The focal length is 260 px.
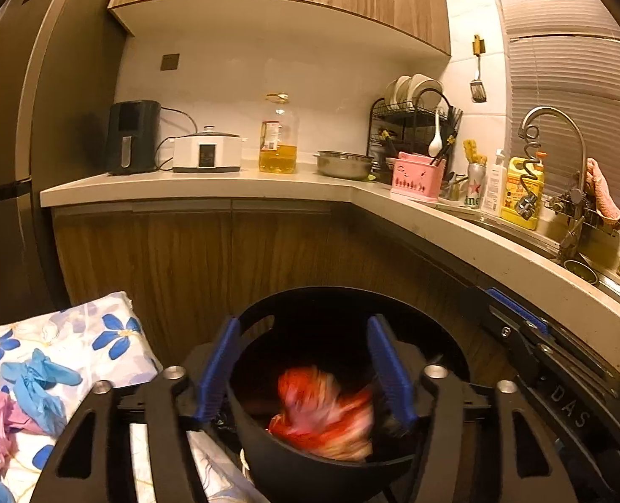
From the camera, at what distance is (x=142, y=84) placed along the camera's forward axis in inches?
33.06

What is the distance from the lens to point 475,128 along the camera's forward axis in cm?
82.8

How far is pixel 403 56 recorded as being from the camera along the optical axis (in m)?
1.03

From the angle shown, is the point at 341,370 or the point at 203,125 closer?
the point at 341,370

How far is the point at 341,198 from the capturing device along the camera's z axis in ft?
2.40

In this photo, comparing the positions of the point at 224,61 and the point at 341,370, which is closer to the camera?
the point at 341,370

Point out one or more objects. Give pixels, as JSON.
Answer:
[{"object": "floral cloth", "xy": [50, 366]}, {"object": "black round trash bin", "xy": [347, 484]}]

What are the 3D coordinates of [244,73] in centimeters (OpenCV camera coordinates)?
(-29.8, -83.1, 98.0)

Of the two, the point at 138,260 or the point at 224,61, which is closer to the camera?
the point at 138,260

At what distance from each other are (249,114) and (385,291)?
38.11 inches

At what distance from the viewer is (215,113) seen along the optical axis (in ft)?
3.31

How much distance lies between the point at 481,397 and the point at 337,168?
3.482 feet

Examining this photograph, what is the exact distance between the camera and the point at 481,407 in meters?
0.06

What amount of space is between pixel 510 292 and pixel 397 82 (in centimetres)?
103.4

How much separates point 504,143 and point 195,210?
1068mm

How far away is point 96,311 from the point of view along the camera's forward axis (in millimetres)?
295

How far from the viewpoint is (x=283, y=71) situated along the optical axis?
40.39 inches

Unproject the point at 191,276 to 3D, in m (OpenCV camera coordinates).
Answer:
(-0.345, 0.073, 0.703)
